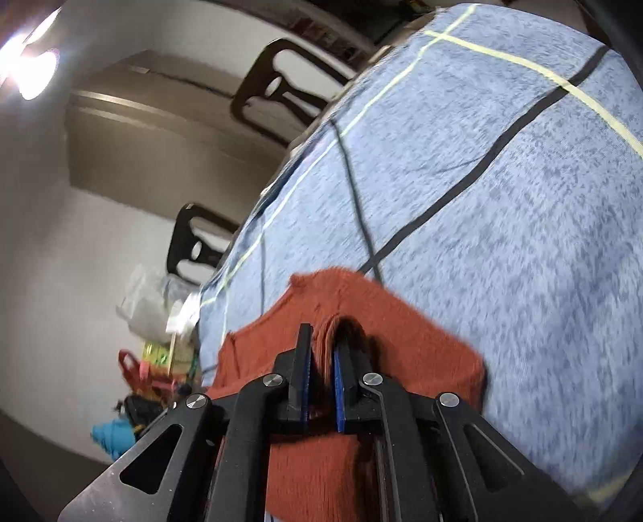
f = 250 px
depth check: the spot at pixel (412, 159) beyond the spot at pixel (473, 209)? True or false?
True.
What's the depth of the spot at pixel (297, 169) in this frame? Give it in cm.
28.9 cm.
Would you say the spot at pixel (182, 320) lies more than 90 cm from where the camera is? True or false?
False.
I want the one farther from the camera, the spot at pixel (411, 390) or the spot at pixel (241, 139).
The spot at pixel (241, 139).
